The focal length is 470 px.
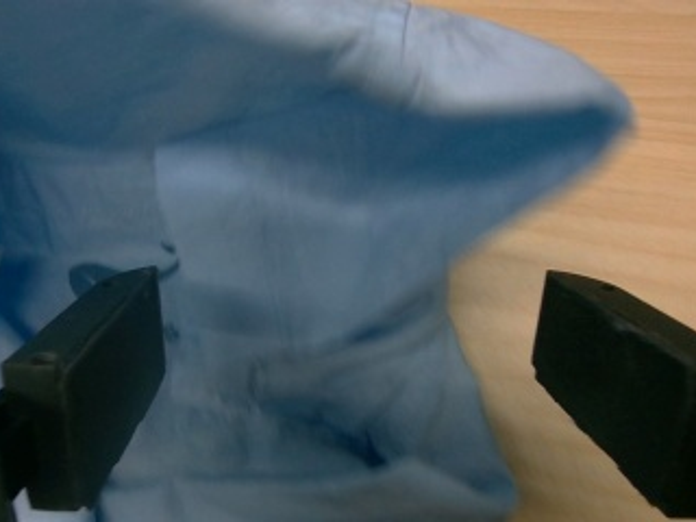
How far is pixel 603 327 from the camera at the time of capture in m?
0.081

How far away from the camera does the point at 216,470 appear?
99mm

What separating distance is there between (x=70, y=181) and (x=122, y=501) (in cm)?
11.2

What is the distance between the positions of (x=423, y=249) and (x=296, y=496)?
0.074m

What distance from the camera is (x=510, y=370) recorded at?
131 millimetres

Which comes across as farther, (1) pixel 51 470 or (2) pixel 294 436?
(2) pixel 294 436

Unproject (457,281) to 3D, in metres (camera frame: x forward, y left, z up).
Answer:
(0.140, -0.031, -0.006)

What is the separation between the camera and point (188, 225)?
0.144 meters

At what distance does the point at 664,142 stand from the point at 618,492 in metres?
0.112

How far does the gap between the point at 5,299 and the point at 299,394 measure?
0.332 feet

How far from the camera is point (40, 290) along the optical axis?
14.0 centimetres

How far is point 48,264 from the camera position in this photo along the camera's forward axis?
146 millimetres

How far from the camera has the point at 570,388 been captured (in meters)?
0.089

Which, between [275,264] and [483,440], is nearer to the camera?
[483,440]

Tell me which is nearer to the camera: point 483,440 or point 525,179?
point 483,440

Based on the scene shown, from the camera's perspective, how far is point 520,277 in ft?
0.469

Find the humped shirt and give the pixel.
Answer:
(281, 218)

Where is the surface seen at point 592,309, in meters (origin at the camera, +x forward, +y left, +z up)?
(0.083, -0.041, -0.008)
